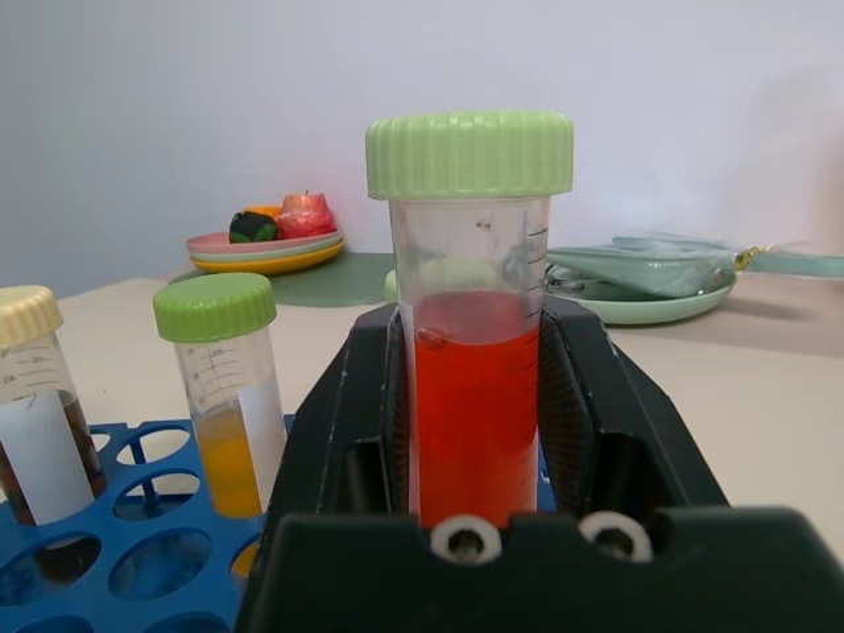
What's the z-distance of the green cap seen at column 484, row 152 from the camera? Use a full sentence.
The z-distance from the camera to the green cap seen at column 484, row 152 is 2.7 in.

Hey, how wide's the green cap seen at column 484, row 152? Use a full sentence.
A grasp on the green cap seen at column 484, row 152 requires a jaw opening of about 0.4 in.

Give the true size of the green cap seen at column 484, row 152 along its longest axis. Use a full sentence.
The maximum extent of the green cap seen at column 484, row 152 is roughly 1.2 in.

